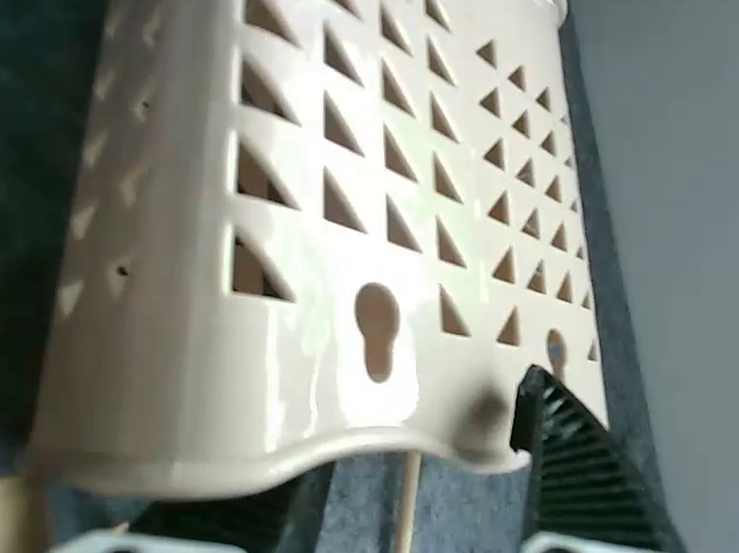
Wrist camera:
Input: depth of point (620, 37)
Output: 37.5 centimeters
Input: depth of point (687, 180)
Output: 35.1 centimeters
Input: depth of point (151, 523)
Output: 8.0 centimeters
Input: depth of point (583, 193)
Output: 37.8 centimeters
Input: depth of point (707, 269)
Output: 34.5 centimeters
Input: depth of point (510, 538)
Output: 25.3 centimeters
